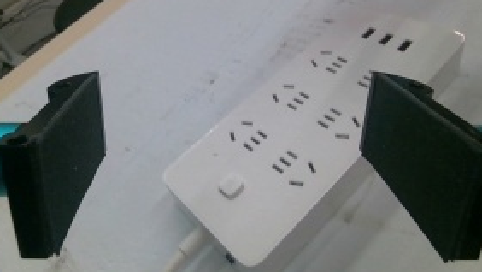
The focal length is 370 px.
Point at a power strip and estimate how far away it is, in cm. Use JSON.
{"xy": [267, 177], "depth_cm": 21.8}
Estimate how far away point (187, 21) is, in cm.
41.5
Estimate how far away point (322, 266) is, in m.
0.204
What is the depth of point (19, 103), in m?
0.397
